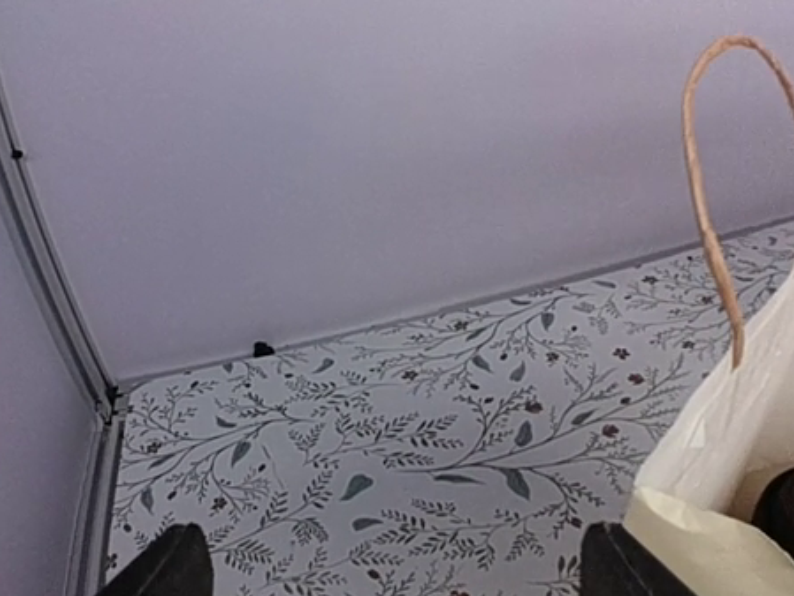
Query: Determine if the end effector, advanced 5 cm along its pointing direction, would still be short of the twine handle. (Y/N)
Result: Y
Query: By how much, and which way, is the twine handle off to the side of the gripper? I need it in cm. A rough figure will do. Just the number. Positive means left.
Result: -9
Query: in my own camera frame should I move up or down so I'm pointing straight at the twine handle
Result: up
